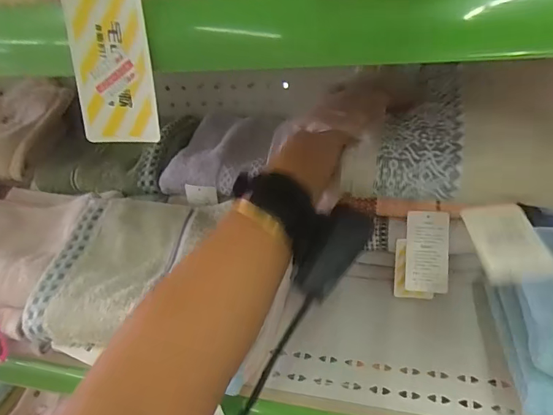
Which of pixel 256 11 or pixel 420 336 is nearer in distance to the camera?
pixel 256 11

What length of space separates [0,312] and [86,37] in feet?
1.066

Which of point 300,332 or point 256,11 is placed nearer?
point 256,11

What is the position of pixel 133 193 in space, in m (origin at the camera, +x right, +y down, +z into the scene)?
(-0.174, -0.016, 0.525)

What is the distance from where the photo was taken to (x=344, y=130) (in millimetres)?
307

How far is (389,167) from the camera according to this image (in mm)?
321

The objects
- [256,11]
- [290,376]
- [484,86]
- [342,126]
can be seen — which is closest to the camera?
[256,11]

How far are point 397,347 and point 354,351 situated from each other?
0.042 m

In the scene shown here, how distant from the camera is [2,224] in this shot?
52.3 cm

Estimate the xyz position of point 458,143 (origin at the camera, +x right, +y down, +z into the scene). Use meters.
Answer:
(0.133, -0.046, 0.315)

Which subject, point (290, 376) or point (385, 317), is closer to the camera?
point (290, 376)

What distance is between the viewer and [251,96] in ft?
1.973

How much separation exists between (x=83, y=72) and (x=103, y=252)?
253 mm

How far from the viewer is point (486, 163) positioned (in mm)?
329

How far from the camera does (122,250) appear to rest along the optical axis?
0.418m

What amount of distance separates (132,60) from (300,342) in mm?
316

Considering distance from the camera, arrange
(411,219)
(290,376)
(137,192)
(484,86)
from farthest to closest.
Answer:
(137,192)
(411,219)
(290,376)
(484,86)

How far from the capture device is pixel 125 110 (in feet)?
0.678

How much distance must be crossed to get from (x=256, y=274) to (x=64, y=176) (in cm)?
38.6

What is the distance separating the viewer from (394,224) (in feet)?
1.437

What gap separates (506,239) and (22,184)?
55.9 cm

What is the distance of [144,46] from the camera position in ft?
0.630

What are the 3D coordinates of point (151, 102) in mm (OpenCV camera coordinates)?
(-57, -48, 198)
